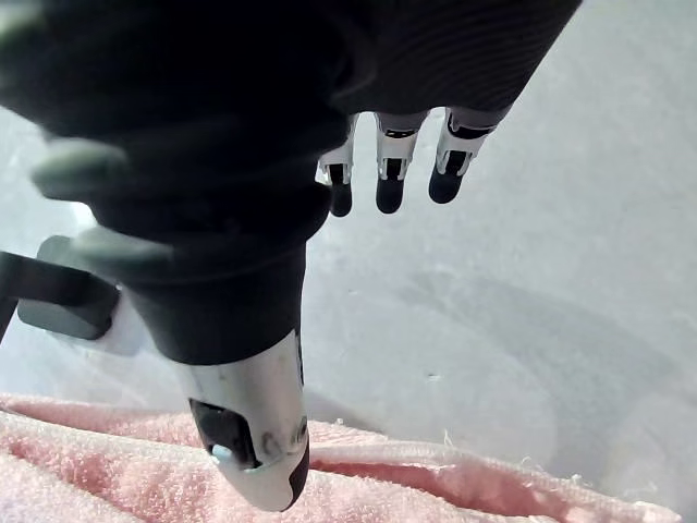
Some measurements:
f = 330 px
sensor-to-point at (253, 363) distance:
6.2 centimetres
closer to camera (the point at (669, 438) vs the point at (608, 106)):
the point at (669, 438)
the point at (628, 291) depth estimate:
20.7 centimetres
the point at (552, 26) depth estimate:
5.4 centimetres
